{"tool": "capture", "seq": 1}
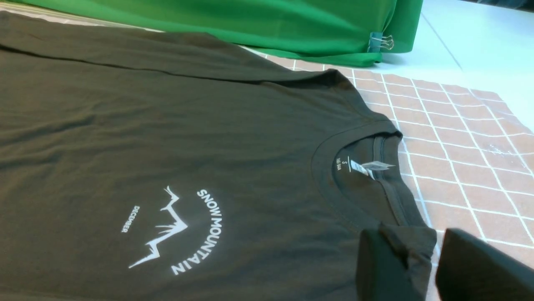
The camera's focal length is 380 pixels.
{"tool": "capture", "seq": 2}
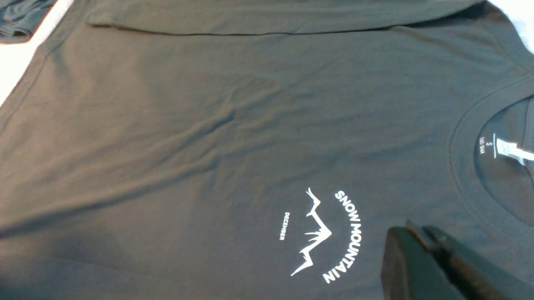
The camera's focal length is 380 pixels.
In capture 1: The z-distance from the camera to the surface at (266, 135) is 429 mm.
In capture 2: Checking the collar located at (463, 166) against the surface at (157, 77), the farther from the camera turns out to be the surface at (157, 77).
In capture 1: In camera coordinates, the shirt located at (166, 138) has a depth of 400 mm.
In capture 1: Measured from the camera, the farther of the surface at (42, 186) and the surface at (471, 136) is the surface at (471, 136).
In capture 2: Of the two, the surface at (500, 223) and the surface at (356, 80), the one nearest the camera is the surface at (500, 223).
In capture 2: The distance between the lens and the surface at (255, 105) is 455 mm.
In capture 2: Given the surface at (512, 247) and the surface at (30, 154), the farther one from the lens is the surface at (30, 154).
